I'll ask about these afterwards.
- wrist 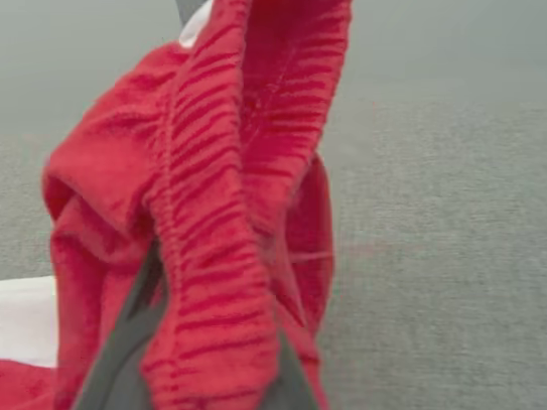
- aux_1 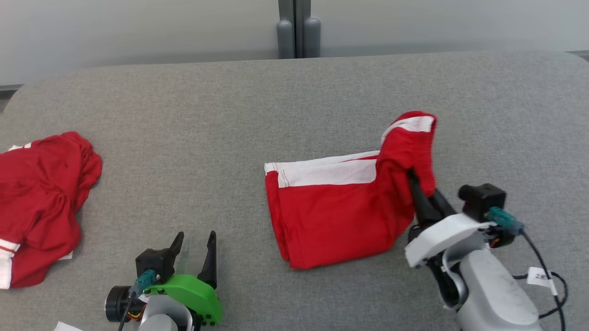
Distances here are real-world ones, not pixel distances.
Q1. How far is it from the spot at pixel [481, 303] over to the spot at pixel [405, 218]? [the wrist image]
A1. Around 5.2 centimetres.

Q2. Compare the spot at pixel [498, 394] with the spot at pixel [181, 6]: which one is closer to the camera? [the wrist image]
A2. The spot at pixel [498, 394].

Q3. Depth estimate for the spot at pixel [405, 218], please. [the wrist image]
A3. Around 23.6 centimetres.

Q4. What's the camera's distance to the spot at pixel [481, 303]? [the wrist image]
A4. Around 19.7 centimetres.

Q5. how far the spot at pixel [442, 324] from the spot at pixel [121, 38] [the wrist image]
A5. Around 57.4 centimetres.

